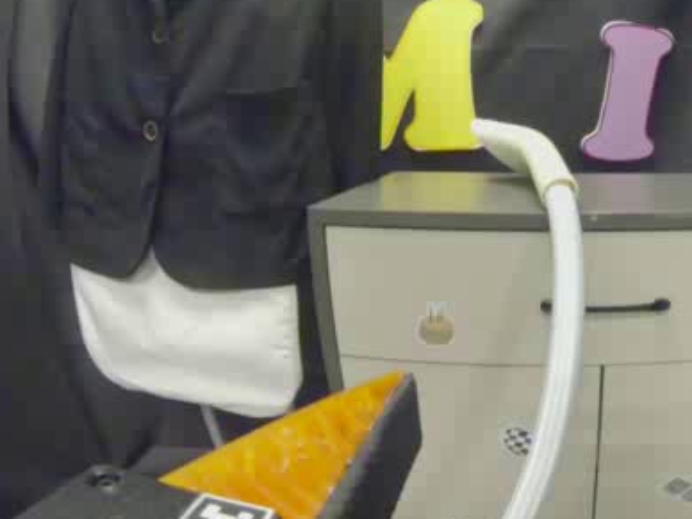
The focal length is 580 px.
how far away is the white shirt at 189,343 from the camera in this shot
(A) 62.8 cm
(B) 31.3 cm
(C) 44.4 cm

(A)

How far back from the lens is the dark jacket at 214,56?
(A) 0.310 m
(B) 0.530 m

(B)

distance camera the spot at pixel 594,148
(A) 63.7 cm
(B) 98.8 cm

(B)

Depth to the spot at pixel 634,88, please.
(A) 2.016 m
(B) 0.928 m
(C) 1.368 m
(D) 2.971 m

(B)

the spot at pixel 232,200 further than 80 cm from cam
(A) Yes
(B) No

(B)

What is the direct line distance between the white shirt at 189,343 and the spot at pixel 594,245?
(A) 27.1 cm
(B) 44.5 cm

(B)

